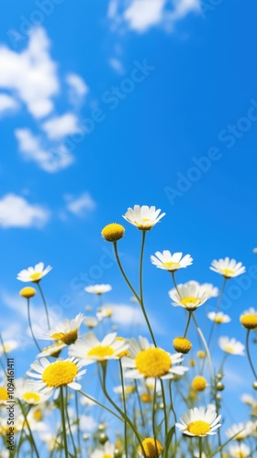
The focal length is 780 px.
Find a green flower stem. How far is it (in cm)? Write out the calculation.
Position in the image: (132, 288)
Endpoints: (116, 242), (155, 345)
Apparent span = sqrt((155 - 116)**2 + (345 - 242)**2) = 110 px
Physical span ~ 5.5 cm
Depth = focal length * physical span / apparent span = 780 * 5.5 / 110 = 39.0 cm
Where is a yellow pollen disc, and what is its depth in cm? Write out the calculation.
Position in the image: (153, 362)
Endpoints: (135, 361), (171, 364)
Apparent span = sqrt((171 - 135)**2 + (364 - 361)**2) = 36 px
Physical span ~ 1.6 cm
Depth = focal length * physical span / apparent span = 780 * 1.6 / 36 = 34.7 cm
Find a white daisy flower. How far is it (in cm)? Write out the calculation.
Position in the image: (150, 361)
Endpoints: (125, 356), (187, 368)
Apparent span = sqrt((187 - 125)**2 + (368 - 356)**2) = 63 px
Physical span ~ 2.9 cm
Depth = focal length * physical span / apparent span = 780 * 2.9 / 63 = 35.9 cm
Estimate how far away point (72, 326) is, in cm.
40.5
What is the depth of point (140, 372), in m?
0.348
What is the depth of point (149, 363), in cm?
34.9
